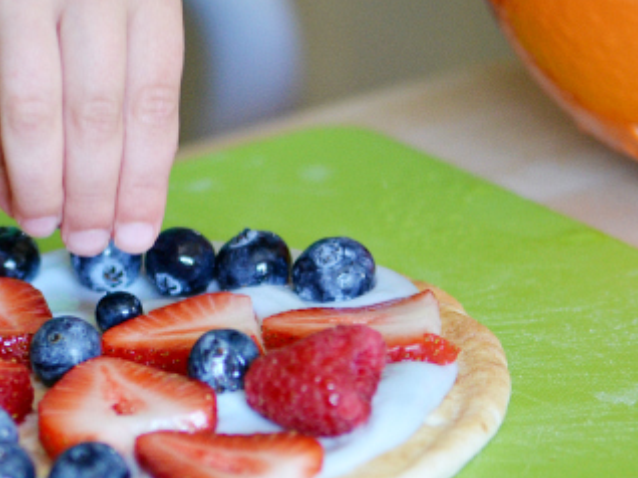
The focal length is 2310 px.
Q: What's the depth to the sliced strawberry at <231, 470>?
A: Roughly 47.2 cm
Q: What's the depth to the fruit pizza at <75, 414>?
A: Roughly 49.3 cm
